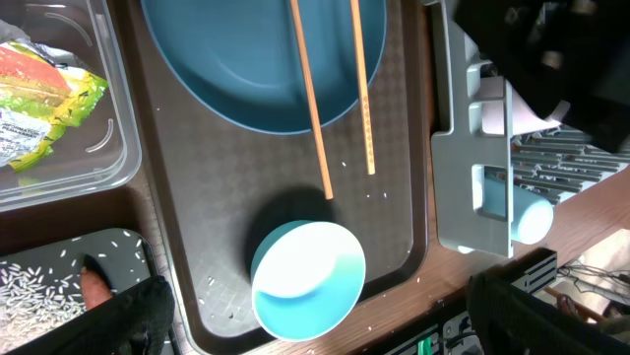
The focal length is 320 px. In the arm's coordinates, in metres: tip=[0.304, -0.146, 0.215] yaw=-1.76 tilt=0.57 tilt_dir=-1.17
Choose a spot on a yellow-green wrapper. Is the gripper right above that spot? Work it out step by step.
Yellow-green wrapper: at (44, 98)
Spot straight below the gripper: (200, 182)
Error right in the image ~ -0.097 m
Error up in the image ~ 0.064 m
Image right, in the arm's axes = (cos(yaw), sin(yaw)) = (cos(-1.76), sin(-1.76)) = (-0.188, -0.982)
Image up, in the arm's axes = (-sin(yaw), cos(yaw)) = (0.982, -0.188)
Move = error right * image right + error up * image up = -0.097 * (-0.188, -0.982) + 0.064 * (0.982, -0.188) = (0.081, 0.083) m
Target = tip + move = (0.304, -0.146) + (0.081, 0.083) = (0.385, -0.063) m
Length of the move = sqrt(0.081**2 + 0.083**2) = 0.116 m
Lined up (within 0.02 m)? 0.116 >= 0.02, so no
